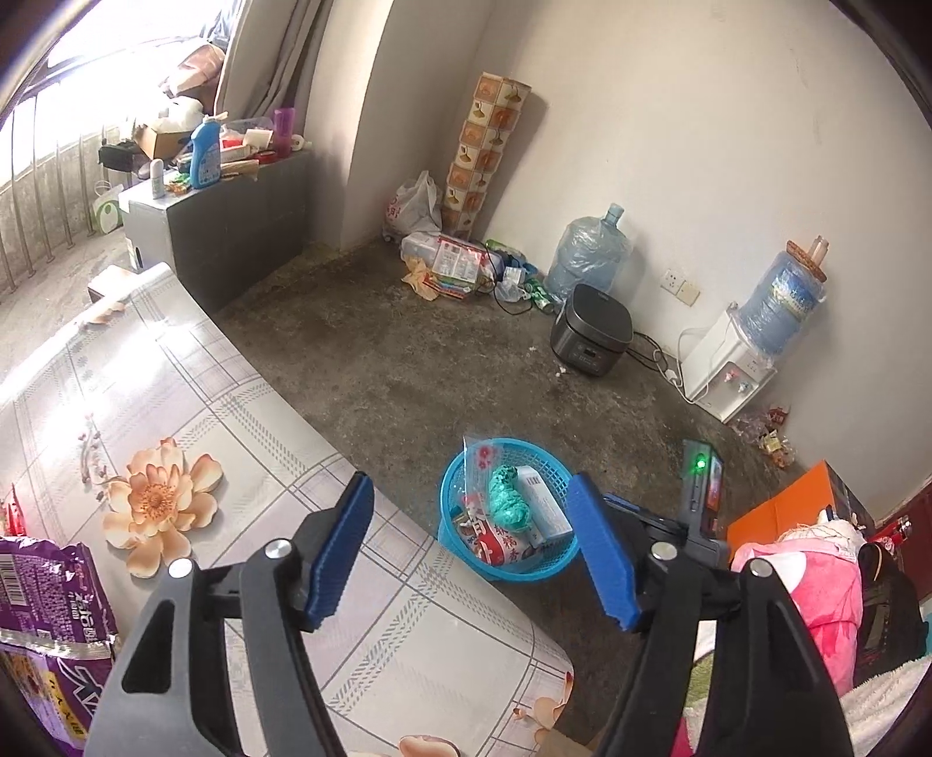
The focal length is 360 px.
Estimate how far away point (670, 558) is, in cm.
7.0
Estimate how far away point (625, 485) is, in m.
0.91
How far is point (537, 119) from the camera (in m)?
1.12
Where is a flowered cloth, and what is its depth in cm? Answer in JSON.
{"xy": [233, 466], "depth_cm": 21.2}
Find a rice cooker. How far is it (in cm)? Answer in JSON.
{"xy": [592, 338], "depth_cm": 103.7}
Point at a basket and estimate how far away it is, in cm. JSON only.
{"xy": [452, 495], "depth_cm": 56.6}
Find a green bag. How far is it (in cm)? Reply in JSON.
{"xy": [507, 504], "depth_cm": 51.0}
